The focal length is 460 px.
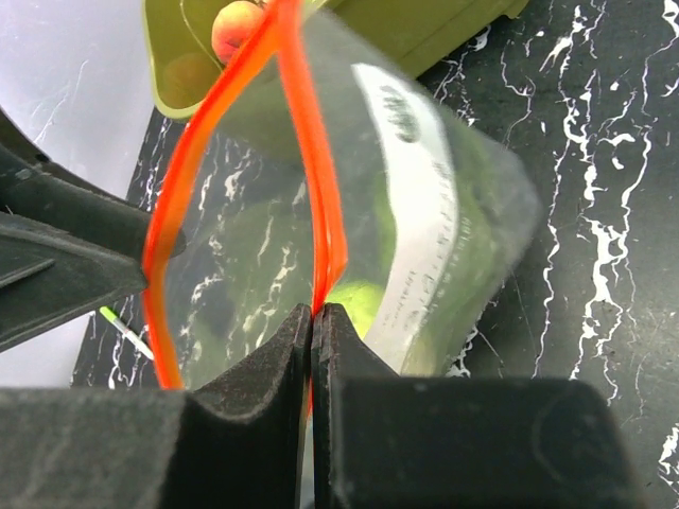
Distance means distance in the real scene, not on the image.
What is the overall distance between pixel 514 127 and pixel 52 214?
364 millimetres

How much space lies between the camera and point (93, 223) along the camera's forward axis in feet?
0.696

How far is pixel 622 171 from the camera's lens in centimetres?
35.2

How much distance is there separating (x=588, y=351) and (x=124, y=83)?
78.8cm

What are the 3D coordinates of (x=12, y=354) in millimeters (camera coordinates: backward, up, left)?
(-693, -153, 499)

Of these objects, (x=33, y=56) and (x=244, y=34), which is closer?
(x=244, y=34)

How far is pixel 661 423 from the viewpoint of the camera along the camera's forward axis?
0.299 m

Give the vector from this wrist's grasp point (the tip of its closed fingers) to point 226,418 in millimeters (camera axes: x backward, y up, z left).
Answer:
(105, 3, 3)

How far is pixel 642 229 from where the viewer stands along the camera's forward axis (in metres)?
0.335

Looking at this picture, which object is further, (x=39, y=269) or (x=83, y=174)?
(x=83, y=174)

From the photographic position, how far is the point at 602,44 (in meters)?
0.386

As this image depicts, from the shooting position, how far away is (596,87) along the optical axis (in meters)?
0.379

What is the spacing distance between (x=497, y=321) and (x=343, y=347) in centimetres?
30.4

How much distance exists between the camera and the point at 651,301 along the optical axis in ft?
1.051

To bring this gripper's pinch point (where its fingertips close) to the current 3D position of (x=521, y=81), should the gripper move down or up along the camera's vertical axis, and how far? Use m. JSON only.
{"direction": "up", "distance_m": 0.177}

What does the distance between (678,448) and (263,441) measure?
1.117 ft

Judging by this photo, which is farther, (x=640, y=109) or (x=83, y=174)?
(x=83, y=174)

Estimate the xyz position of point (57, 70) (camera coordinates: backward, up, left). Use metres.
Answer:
(-0.694, 0.279, 0.427)

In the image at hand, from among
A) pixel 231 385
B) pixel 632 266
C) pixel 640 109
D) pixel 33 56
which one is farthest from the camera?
pixel 33 56

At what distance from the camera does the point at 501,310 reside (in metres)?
0.377

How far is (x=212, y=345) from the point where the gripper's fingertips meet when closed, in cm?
44.4

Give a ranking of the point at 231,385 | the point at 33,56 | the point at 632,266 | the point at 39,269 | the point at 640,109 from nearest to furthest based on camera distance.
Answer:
the point at 231,385
the point at 39,269
the point at 632,266
the point at 640,109
the point at 33,56

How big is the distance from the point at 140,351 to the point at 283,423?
622 mm

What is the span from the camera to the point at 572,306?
0.348 metres

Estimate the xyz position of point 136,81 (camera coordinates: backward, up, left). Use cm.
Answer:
(-78.9, 29.8, 34.9)

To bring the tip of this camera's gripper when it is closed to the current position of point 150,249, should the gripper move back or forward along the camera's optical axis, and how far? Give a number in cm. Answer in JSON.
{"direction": "forward", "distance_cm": 5.2}

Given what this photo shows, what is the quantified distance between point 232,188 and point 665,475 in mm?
530
